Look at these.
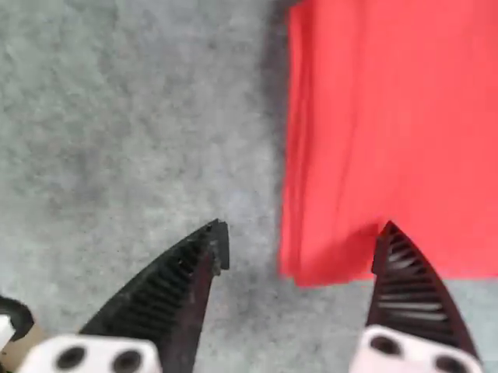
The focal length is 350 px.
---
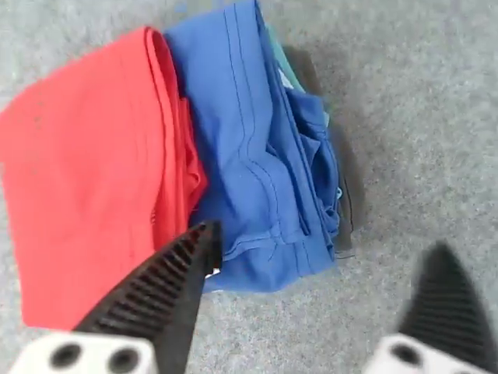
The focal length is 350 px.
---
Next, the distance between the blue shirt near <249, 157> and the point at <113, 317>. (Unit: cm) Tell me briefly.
Looks like 10.7 cm.

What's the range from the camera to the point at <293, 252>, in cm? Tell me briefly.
Depth: 18.1 cm.

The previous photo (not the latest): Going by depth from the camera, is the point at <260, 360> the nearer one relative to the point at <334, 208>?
No

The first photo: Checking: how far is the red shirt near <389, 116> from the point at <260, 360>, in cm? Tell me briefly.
Around 11.9 cm, point to point.

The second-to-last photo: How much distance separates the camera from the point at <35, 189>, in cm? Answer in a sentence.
The depth is 12.1 cm.

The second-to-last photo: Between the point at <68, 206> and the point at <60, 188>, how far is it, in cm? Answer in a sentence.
The distance is about 0.7 cm.

